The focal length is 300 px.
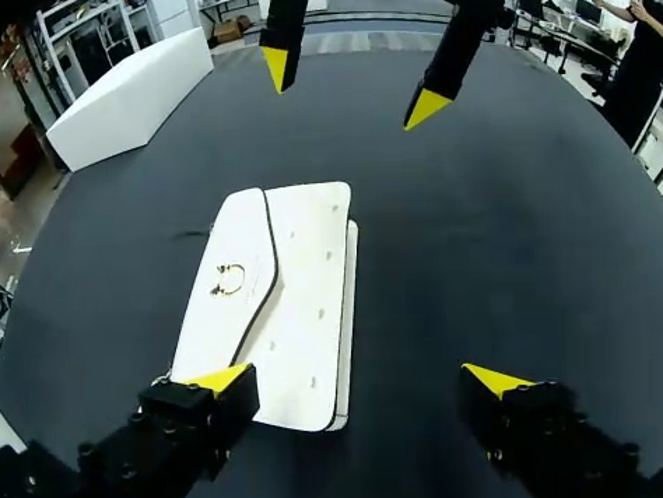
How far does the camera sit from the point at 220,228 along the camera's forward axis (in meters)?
0.260

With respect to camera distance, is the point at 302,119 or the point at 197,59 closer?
the point at 302,119

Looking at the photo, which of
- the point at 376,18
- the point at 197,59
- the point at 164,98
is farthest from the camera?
the point at 376,18

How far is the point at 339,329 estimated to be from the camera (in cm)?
19.2

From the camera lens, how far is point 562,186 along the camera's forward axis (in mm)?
312

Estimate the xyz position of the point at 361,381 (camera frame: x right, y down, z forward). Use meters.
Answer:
(0.023, 0.107, 0.222)

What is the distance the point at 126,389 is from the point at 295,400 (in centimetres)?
21.3

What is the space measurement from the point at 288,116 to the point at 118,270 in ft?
1.155

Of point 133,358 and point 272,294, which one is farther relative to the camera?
point 133,358

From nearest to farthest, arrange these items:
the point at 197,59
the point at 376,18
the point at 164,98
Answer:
1. the point at 164,98
2. the point at 197,59
3. the point at 376,18

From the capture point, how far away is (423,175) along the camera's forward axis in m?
0.343

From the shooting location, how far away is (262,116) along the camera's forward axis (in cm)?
47.2

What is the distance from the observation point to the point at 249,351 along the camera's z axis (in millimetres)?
191

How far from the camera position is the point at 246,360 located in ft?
0.614

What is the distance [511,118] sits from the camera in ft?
1.335

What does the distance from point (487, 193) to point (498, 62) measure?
549mm

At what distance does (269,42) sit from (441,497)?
0.354 meters

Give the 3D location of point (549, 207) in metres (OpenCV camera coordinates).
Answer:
(0.270, -0.057, 0.296)

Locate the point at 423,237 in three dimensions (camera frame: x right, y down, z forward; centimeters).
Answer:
(9.3, -1.3, 29.2)

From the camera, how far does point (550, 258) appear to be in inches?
10.17

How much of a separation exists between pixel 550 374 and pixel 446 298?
0.415ft

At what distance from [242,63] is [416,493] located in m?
0.938

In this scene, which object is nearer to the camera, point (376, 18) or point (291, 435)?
point (291, 435)
